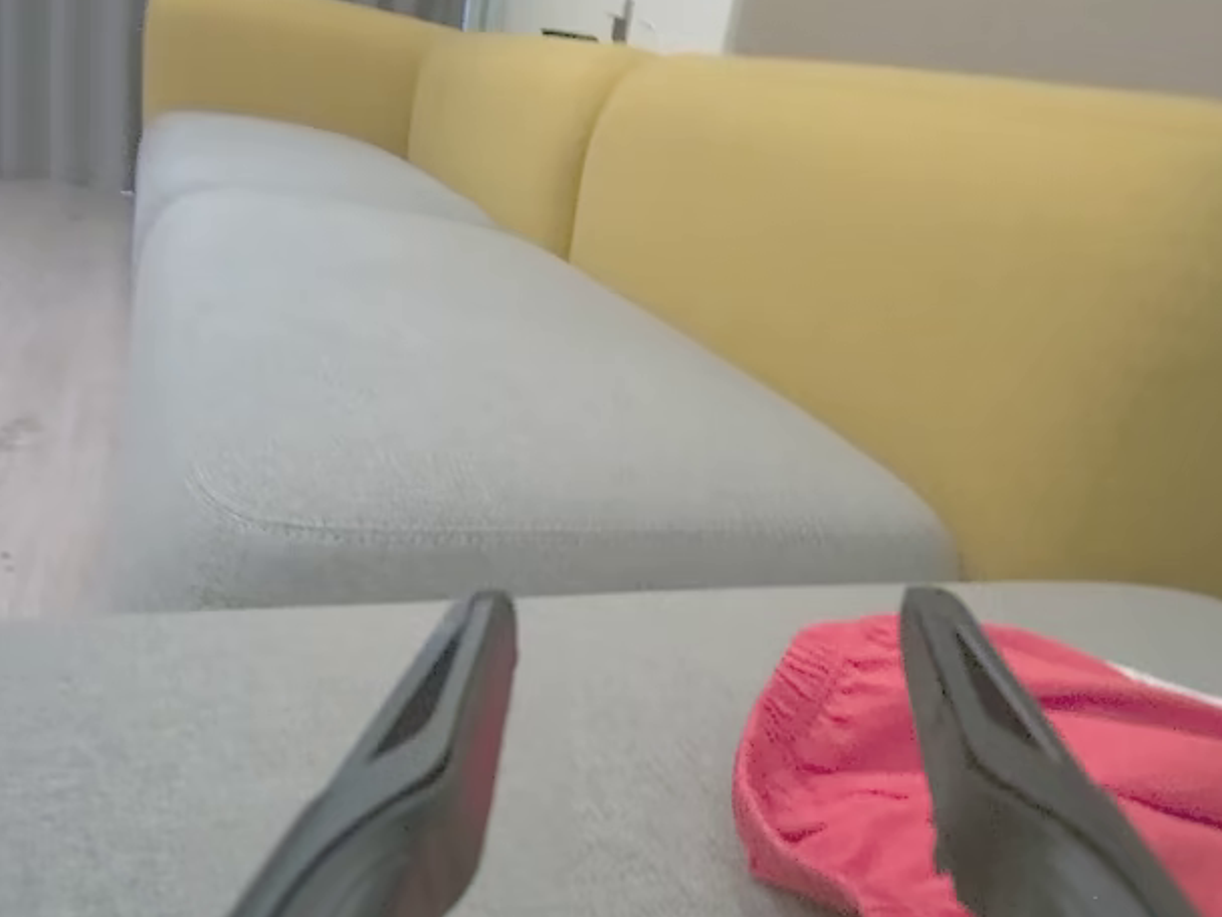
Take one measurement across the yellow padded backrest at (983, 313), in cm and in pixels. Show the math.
Actual span ≈ 41.9 cm
Opposite edges: (960, 550), (1007, 82)
Span in the image = √((1007 - 960)² + (550 - 82)²) = 470 px
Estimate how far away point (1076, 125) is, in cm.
76.6
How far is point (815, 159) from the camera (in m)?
1.01
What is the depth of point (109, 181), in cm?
296.7
